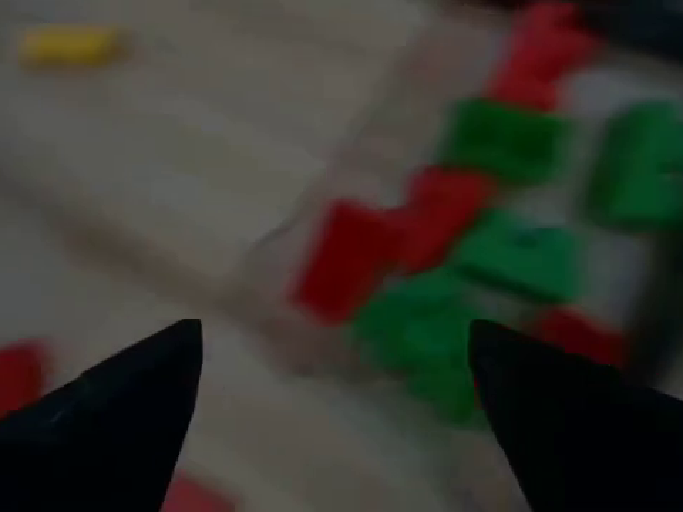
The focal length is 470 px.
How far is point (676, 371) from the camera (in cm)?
24.3
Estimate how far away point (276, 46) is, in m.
0.329
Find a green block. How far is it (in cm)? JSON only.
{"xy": [505, 141], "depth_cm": 25.5}
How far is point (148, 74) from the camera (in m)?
0.347
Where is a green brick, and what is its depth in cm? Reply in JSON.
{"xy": [521, 256], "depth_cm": 24.4}
